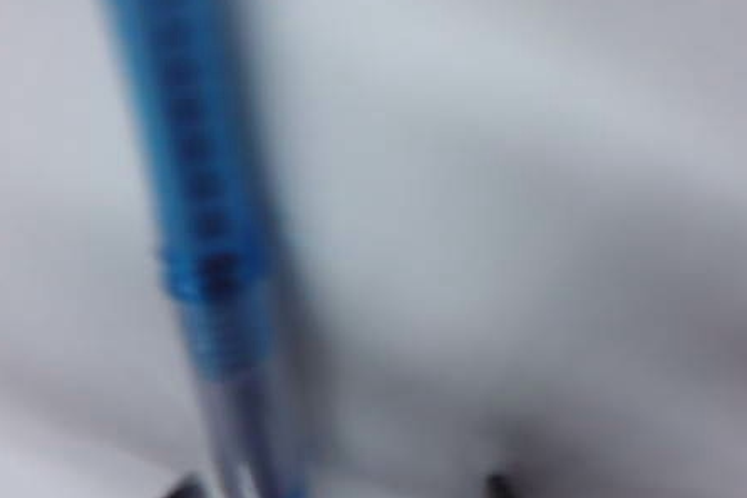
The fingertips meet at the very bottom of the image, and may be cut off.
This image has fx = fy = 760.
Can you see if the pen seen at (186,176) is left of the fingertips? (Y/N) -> Y
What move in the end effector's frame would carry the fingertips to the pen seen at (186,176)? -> 0.6 inches left, 1.7 inches up, 0.2 inches forward
